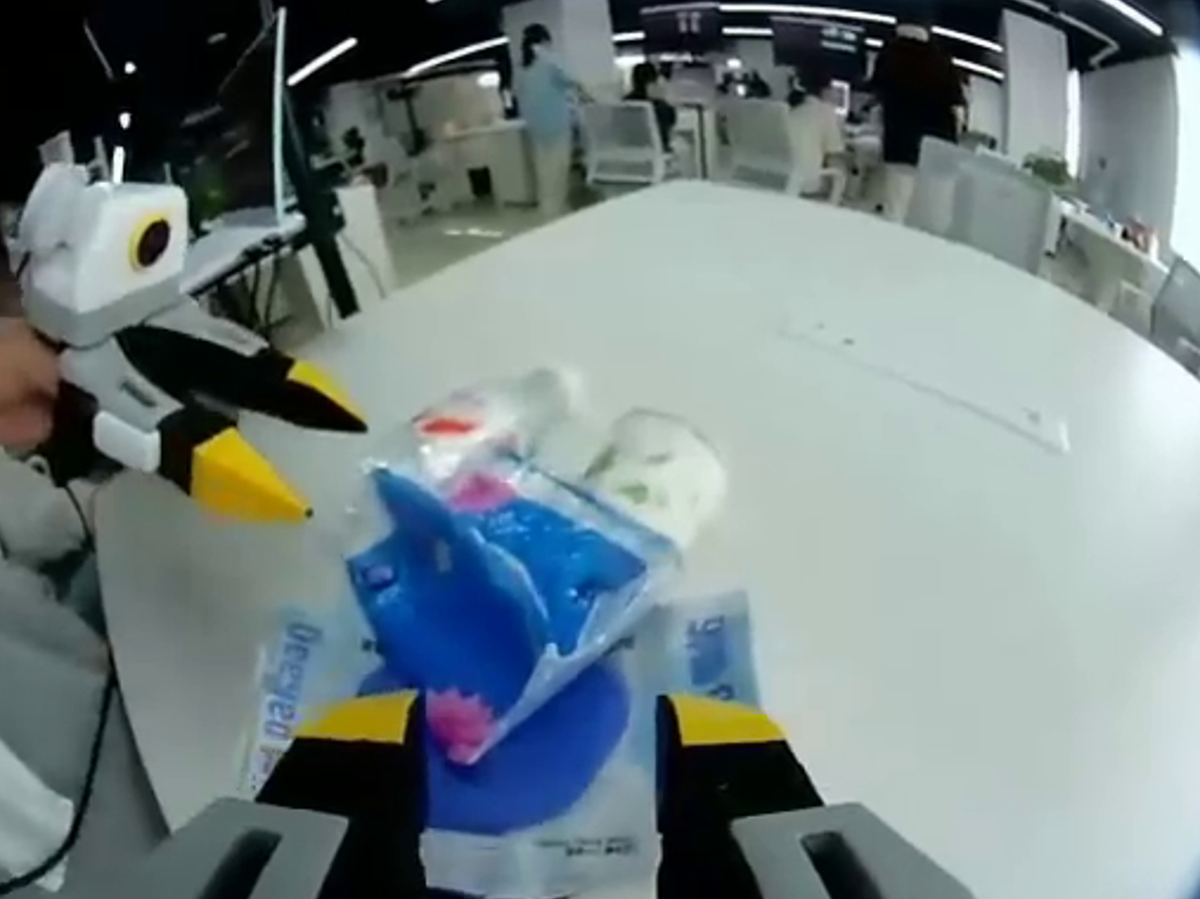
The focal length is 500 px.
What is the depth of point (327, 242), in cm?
59.1
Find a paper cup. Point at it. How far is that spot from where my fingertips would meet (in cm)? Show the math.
Where the fingertips would meet: pixel (569, 676), depth ≈ 12.8 cm
Paper cup: pixel (656, 469), depth ≈ 21.6 cm
Ahead = object depth − fingertip depth = 21.6 − 12.8 = 8.8 cm
Right of the fingertips ≈ 4.6 cm
Down from the fingertips ≈ -5.7 cm
Distance = √(ahead² + right² + down²) = √(8.8² + 4.6² + (-5.7)²) = 11.4 cm
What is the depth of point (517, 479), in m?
0.235
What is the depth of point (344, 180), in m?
4.154
